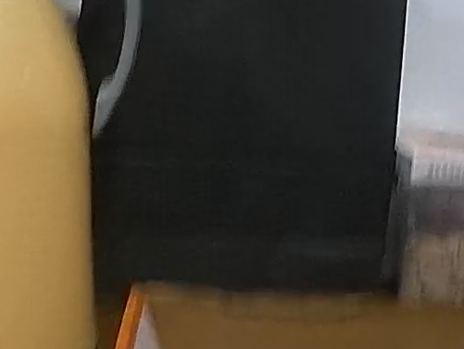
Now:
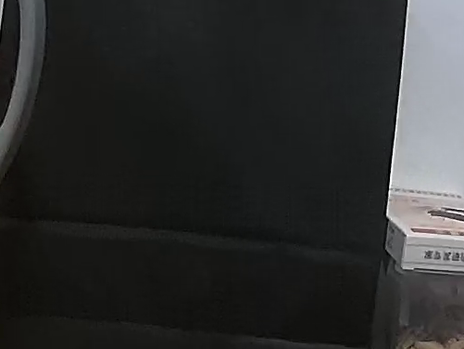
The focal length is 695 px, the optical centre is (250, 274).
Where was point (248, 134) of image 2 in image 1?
[287, 82]
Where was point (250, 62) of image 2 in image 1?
[287, 26]
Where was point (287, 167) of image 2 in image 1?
[318, 108]
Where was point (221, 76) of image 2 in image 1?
[264, 38]
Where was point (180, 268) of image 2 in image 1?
[234, 189]
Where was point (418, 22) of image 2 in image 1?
out of view
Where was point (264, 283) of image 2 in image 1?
[301, 199]
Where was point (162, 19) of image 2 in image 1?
out of view
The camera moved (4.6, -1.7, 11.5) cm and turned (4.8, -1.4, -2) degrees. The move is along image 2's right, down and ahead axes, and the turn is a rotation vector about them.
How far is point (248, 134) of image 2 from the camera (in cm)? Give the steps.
Same point in image 1: (287, 82)
Lens distortion: too large to triangulate
Depth: about 40.9 cm
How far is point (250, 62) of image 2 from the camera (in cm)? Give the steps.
Same point in image 1: (287, 26)
Lens distortion: too large to triangulate
Depth: about 40.0 cm
